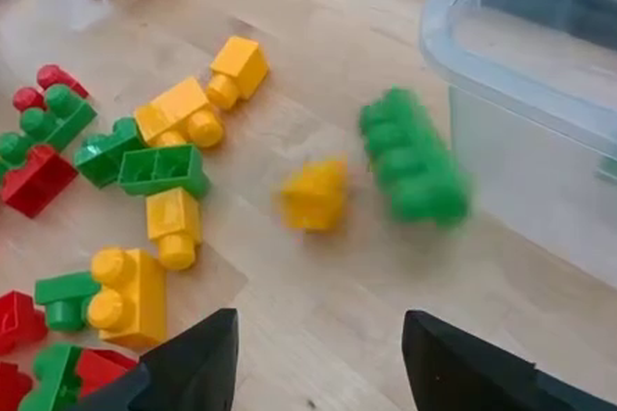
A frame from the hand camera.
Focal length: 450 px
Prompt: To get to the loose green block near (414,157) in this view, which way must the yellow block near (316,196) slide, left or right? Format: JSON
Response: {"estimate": "right"}

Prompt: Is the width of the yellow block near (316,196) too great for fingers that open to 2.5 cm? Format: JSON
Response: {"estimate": true}

